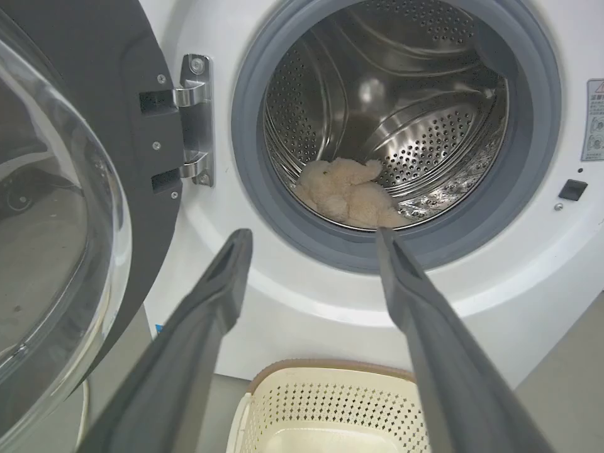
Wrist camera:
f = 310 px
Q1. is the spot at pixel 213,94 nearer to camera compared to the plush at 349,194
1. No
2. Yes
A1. 2

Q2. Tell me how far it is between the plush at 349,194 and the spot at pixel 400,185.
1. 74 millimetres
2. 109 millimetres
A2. 2

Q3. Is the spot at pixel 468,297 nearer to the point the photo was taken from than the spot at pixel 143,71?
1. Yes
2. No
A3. 2

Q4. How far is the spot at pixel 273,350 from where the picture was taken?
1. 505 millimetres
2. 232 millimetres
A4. 1

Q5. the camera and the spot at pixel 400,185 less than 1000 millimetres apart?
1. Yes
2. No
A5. 1

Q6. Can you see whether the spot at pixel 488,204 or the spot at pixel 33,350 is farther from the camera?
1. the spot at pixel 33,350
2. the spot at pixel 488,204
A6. 2

